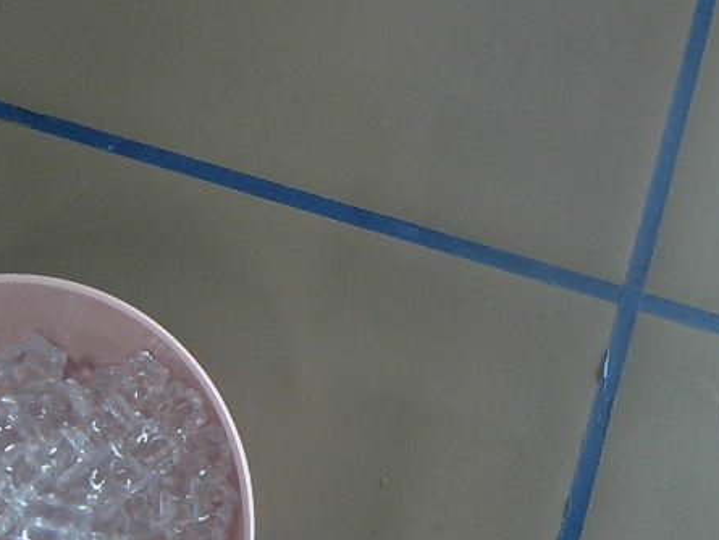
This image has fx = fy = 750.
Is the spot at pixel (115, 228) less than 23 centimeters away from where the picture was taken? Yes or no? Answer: no
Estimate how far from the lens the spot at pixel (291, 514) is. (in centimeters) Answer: about 37.2 centimeters
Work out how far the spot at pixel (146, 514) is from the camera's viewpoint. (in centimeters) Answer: about 33.7 centimeters
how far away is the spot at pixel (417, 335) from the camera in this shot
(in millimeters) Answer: about 383 millimeters
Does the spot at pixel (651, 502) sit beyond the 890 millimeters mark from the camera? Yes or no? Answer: no
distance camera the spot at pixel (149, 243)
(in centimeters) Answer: about 40.2 centimeters
